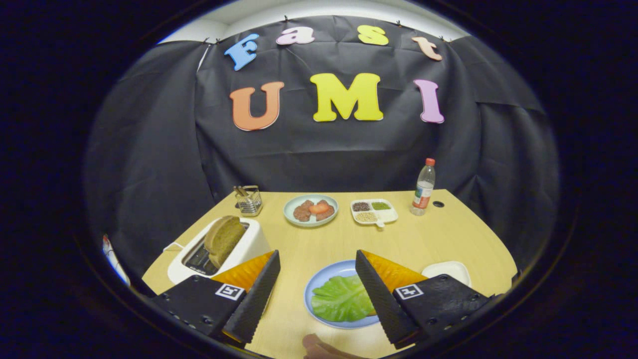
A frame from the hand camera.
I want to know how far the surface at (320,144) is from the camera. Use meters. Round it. 0.79 meters
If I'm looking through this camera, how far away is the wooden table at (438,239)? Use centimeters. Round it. 37 centimeters
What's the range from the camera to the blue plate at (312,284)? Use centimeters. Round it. 27 centimeters
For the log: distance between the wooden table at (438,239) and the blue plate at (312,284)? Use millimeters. 398 millimeters
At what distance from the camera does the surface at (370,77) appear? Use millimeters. 626 millimeters
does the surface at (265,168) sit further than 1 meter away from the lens no
